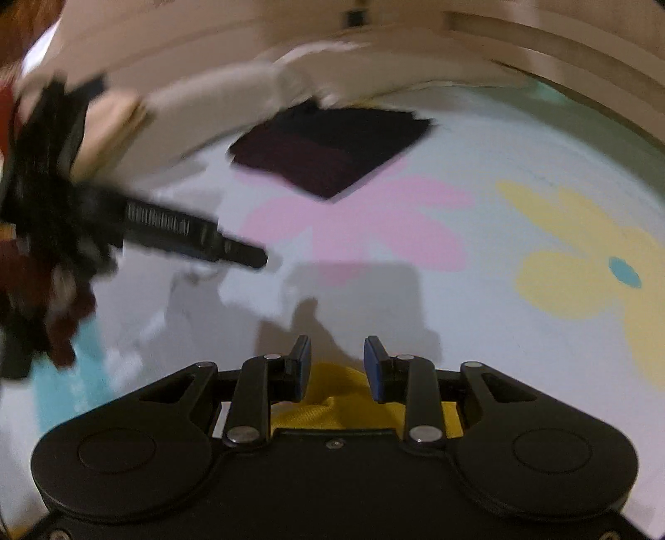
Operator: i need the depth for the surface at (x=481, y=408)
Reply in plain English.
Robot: Relative to the camera, the surface at (x=481, y=408) sits at a depth of 0.063 m.
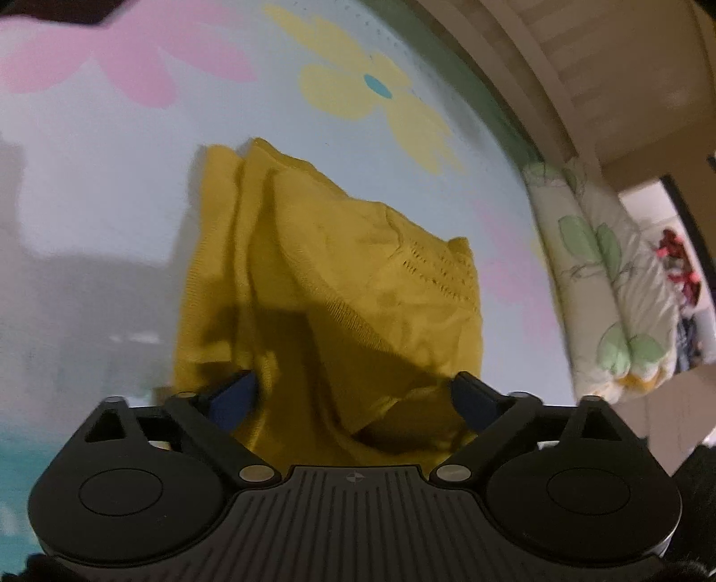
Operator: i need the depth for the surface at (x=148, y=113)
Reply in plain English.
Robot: Relative to the camera, the surface at (x=148, y=113) sits at a depth of 0.142 m.
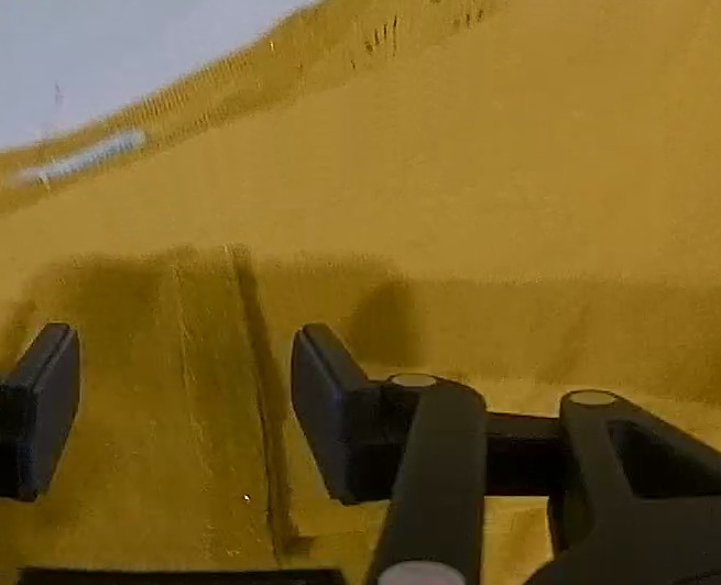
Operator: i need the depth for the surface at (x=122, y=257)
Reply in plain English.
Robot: Relative to the camera, the surface at (x=122, y=257) sits at a depth of 0.224 m.
